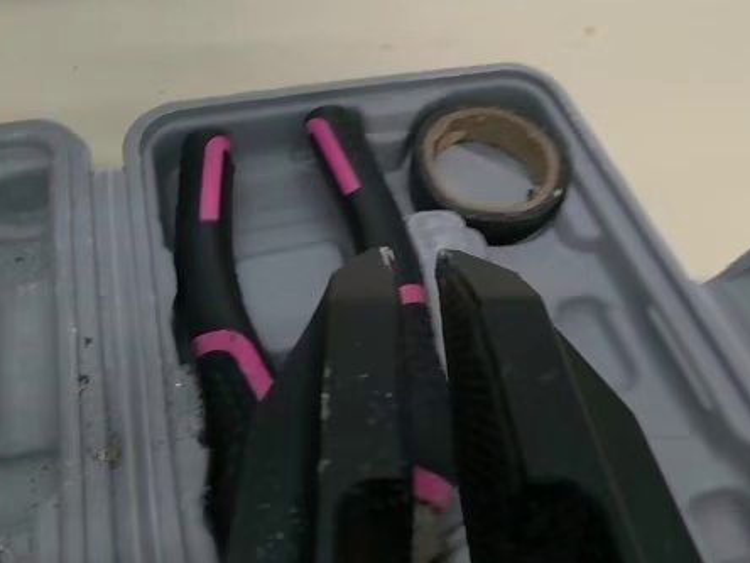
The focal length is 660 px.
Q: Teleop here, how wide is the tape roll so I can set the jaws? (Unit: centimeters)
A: 4.2 cm
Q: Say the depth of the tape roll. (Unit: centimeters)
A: 18.3 cm
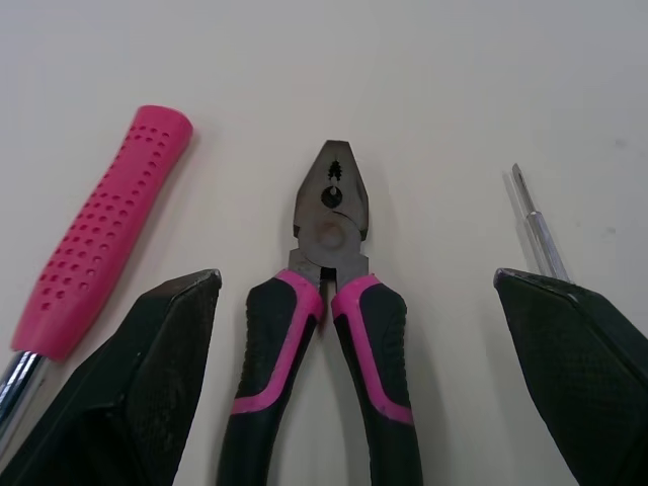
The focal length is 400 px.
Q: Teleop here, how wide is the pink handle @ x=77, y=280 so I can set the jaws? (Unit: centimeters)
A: 2.1 cm
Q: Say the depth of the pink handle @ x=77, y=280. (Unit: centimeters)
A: 12.5 cm
